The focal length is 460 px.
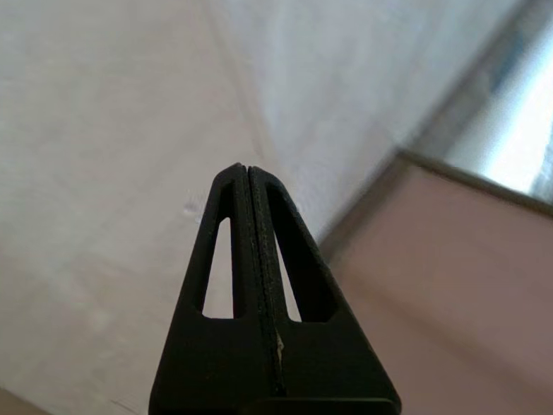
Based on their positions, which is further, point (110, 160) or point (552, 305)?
point (552, 305)

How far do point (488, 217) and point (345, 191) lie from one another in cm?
17.2

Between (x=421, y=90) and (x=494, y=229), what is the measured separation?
21.6cm

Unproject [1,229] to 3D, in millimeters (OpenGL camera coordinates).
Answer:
(-193, -16, -295)

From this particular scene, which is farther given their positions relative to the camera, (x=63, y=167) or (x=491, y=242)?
(x=491, y=242)

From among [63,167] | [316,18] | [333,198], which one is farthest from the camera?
[333,198]

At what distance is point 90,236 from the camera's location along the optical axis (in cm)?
35.8

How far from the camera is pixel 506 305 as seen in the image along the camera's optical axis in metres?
0.54

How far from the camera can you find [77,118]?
0.982ft

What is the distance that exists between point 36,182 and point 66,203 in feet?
0.11

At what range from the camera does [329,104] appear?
519mm

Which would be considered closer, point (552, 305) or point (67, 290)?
point (67, 290)

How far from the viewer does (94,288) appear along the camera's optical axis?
0.39m

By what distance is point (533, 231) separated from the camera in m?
0.58

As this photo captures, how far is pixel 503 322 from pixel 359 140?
0.26 m

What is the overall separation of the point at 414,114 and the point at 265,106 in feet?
1.05

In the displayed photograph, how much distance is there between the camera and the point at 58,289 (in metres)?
0.36

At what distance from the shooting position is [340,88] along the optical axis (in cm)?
52.3

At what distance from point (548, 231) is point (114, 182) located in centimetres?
49.0

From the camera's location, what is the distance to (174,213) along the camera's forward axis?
0.42 metres

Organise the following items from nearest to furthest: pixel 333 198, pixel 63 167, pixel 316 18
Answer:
pixel 63 167, pixel 316 18, pixel 333 198

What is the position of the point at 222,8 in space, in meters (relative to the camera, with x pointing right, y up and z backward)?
(-0.043, 0.155, -0.349)

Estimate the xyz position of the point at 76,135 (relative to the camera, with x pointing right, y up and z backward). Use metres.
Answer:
(-0.142, 0.051, -0.306)
